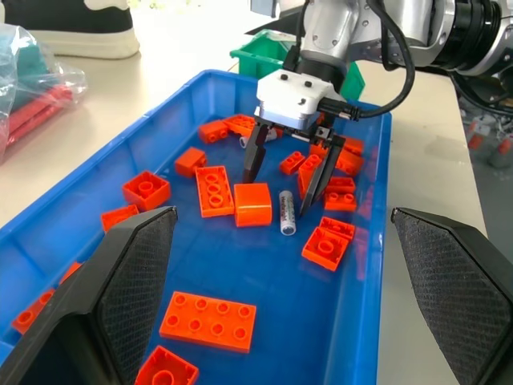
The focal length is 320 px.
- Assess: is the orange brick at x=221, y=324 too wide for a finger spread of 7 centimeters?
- no
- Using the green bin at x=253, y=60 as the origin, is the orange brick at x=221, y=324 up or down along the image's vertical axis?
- down
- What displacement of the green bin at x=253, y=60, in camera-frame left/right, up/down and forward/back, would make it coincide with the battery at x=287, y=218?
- 3.0 centimeters right; 18.9 centimeters down; 11.2 centimeters back
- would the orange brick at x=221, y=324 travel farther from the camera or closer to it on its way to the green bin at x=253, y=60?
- farther
